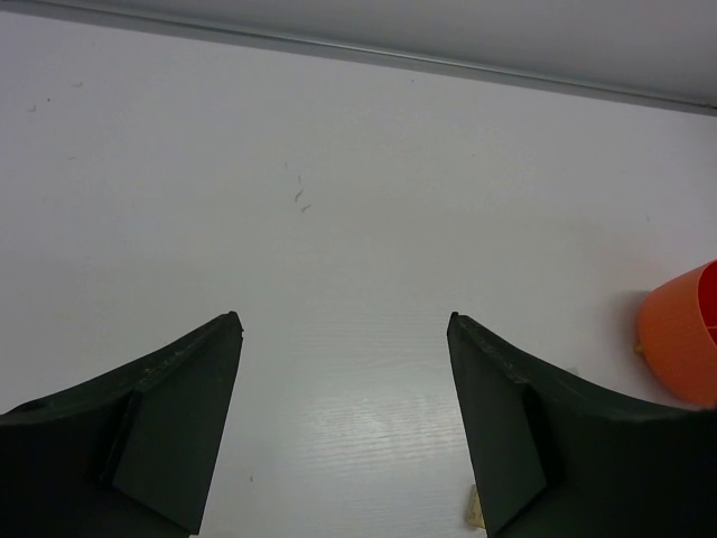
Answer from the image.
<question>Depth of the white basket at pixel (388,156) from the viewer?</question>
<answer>No white basket in view, so I can't say.</answer>
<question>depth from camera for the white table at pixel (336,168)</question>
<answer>0.495 m.</answer>
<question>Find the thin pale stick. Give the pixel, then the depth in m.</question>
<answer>This photo doesn't show any thin pale stick.</answer>
